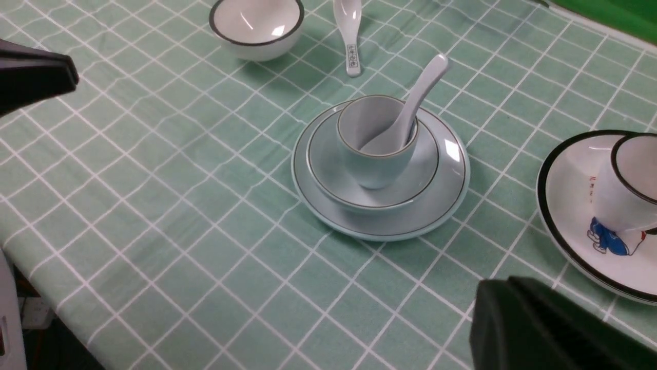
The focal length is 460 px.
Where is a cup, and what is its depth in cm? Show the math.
Location: (626, 180)
Opposite edges: (624, 136), (624, 230)
Size in pixels = 230 - 136 = 94 px
Actual size ≈ 8.6 cm
Distance from the camera = focal length × actual size / size in pixels = 460 × 8.6 / 94 = 42.1 cm
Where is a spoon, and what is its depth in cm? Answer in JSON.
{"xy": [343, 19], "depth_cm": 61.4}
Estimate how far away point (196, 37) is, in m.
0.61
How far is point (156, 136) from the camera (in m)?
0.53
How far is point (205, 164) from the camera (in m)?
0.51
